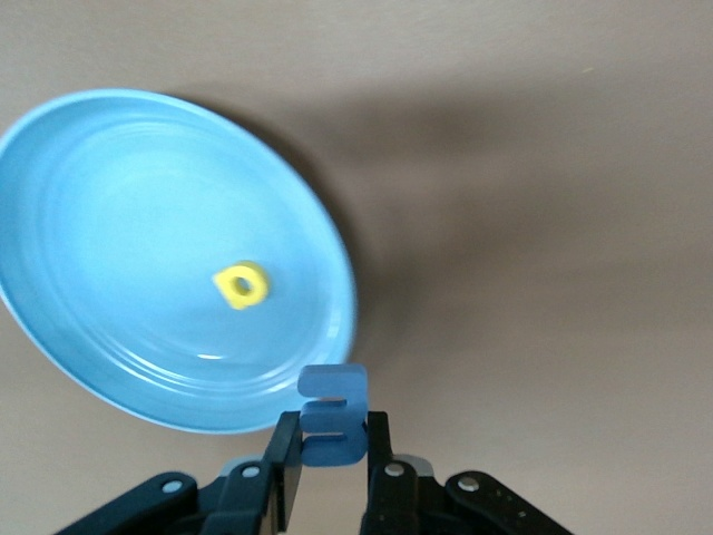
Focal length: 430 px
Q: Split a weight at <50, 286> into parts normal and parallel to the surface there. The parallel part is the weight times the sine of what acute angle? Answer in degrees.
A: 25°
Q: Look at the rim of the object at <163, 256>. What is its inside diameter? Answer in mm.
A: 186 mm
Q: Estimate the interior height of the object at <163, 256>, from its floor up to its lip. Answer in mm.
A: 20 mm
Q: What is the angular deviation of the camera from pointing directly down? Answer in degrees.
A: 27°
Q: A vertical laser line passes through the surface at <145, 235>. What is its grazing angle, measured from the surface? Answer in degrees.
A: 90°
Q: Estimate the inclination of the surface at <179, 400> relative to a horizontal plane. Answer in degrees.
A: 33°
